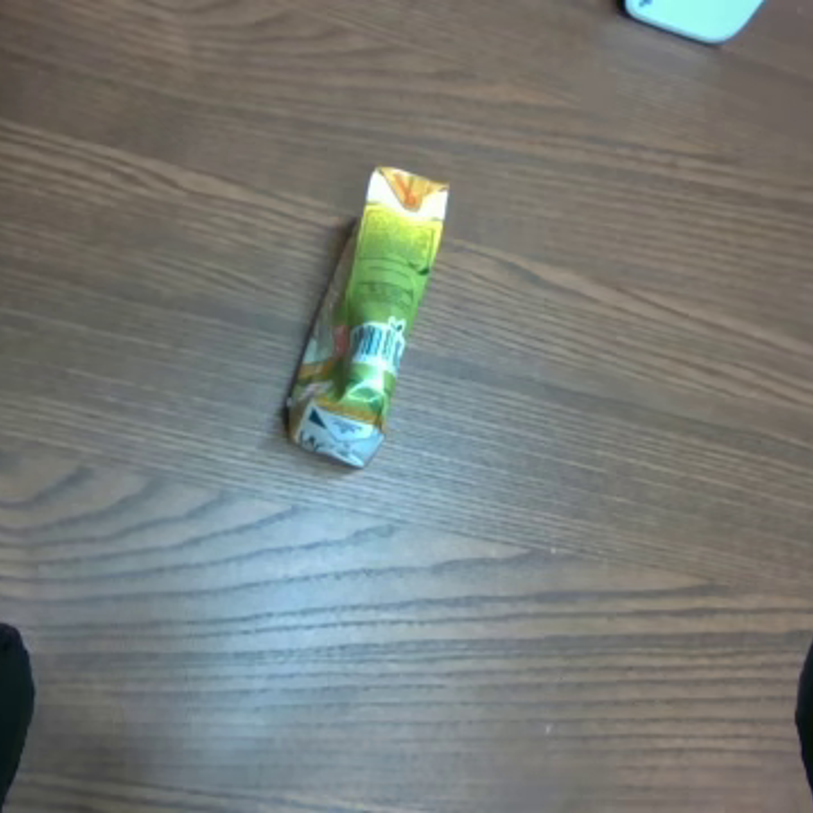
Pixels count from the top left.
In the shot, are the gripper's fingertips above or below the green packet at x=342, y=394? below
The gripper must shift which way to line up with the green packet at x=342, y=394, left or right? left
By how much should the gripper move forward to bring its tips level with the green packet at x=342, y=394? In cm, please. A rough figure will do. 21 cm
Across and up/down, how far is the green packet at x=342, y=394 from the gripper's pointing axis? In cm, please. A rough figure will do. 2 cm to the left, 6 cm down
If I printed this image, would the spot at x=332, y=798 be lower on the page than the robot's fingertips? yes
